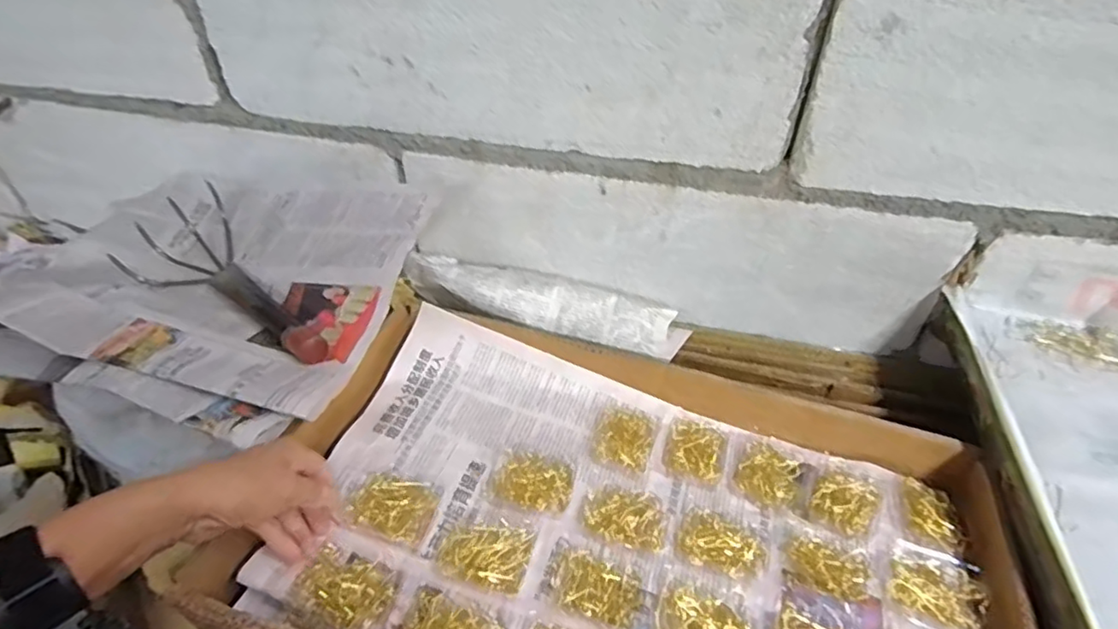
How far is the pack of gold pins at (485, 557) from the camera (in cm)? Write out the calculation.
Endpoints: (442, 542), (526, 570)
Actual size ≈ 7.0 cm
Apparent size = √((526 - 442)² + (570 - 542)²) = 89 px
Focal length ≈ 600 px
Depth = focal length × actual size / apparent size = 600 × 7.0 / 89 = 47.2 cm
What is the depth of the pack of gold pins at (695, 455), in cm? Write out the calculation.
Endpoints: (665, 444), (724, 461)
Actual size ≈ 5.8 cm
Apparent size = √((724 - 665)² + (461 - 444)²) = 61 px
Depth = focal length × actual size / apparent size = 600 × 5.8 / 61 = 57.0 cm
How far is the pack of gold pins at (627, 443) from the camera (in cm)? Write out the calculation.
Endpoints: (594, 428), (652, 446)
Actual size ≈ 5.7 cm
Apparent size = √((652 - 594)² + (446 - 428)²) = 61 px
Depth = focal length × actual size / apparent size = 600 × 5.7 / 61 = 56.1 cm
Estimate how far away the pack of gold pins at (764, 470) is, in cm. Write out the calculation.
Endpoints: (737, 463), (796, 494)
Actual size ≈ 6.2 cm
Apparent size = √((796 - 737)² + (494 - 463)²) = 67 px
Depth = focal length × actual size / apparent size = 600 × 6.2 / 67 = 55.5 cm
